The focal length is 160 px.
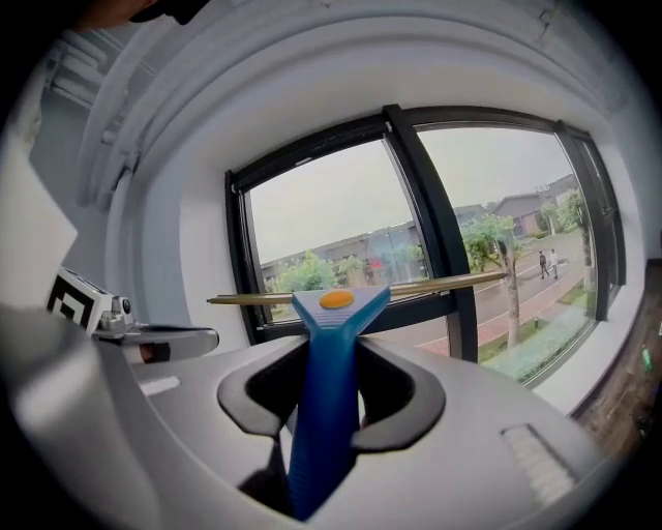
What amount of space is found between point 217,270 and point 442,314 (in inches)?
37.02

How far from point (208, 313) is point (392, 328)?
2.362 ft

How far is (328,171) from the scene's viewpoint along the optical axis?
712 millimetres

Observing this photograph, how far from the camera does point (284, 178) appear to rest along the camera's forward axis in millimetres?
758

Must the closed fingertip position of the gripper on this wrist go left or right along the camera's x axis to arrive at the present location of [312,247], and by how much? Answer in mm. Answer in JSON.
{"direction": "left", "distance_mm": 92}

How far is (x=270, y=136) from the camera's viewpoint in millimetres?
597

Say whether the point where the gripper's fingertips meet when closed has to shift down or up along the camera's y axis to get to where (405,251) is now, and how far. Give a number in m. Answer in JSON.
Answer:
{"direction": "up", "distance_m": 0.099}

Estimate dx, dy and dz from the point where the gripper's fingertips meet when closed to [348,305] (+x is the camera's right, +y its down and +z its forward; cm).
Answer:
(1.7, -2.2, 0.3)

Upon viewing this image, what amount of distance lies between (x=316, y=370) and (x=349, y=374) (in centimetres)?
2.0

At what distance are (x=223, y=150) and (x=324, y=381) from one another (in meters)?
0.95

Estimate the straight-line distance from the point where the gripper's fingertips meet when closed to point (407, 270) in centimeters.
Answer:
59.6

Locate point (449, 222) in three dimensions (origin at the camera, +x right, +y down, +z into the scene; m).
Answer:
(0.419, -0.146, 0.487)

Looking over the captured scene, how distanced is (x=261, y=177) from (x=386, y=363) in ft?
2.83

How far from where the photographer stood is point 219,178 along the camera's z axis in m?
0.66

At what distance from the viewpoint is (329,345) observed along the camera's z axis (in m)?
0.09

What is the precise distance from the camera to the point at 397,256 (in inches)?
24.68

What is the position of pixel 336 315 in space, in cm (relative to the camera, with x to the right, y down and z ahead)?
(0.1, 3.5, 10.1)

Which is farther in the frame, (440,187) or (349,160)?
(349,160)

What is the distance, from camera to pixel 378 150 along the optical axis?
2.171ft

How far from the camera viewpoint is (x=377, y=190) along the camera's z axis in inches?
26.03

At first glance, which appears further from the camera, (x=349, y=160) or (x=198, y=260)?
(x=349, y=160)

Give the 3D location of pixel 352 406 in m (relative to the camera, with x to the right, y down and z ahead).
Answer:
(0.010, 0.081, 0.069)

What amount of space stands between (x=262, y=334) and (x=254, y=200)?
0.71 meters

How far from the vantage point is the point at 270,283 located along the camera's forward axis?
74.3 centimetres
